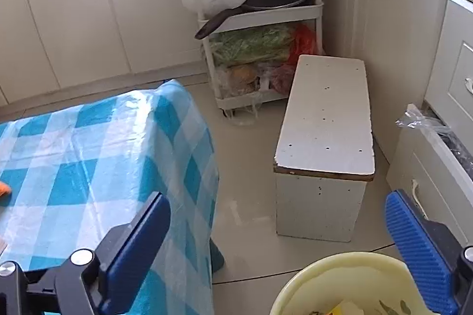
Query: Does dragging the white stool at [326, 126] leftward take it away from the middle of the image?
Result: no
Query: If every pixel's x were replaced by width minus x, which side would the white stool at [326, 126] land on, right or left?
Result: left
